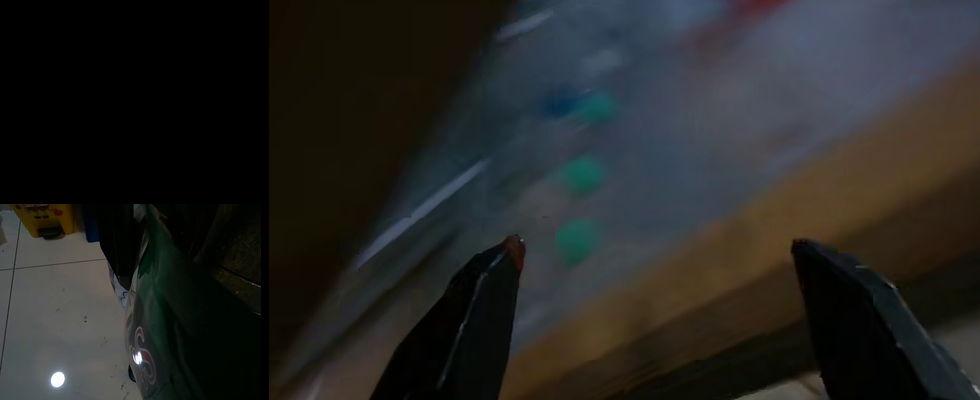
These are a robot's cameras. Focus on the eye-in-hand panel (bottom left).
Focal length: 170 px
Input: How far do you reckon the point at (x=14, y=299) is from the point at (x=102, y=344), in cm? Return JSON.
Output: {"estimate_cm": 32.0}
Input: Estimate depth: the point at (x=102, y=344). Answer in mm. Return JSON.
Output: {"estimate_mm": 502}
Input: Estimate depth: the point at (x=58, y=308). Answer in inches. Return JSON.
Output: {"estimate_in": 21.4}
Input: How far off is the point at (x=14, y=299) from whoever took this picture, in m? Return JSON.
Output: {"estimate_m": 0.552}
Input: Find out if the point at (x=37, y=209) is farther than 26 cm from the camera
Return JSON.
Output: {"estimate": true}
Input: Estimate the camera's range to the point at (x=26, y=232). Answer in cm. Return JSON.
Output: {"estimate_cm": 64.2}
